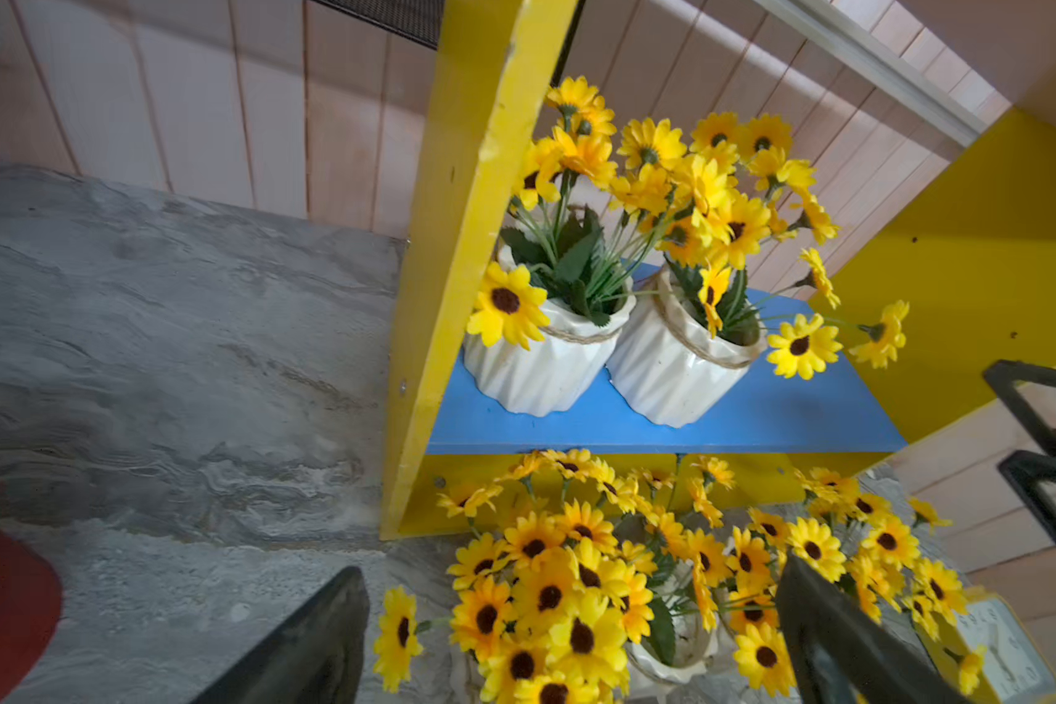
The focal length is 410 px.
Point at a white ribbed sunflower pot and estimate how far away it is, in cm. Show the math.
Position in the image: (539, 378)
Edge pixels: (479, 389), (624, 325)
Size in pixels = sqrt((624 - 479)**2 + (389 - 325)**2) = 158 px
Real size ~ 9.4 cm
Depth = focal length * real size / size in pixels = 410 * 9.4 / 158 = 24.4 cm
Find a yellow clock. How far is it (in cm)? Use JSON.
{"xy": [1020, 679], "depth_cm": 45.3}
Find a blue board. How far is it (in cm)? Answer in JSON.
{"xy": [823, 415], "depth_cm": 39.9}
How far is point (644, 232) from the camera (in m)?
0.222
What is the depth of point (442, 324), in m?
0.158
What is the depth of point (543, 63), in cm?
9.9
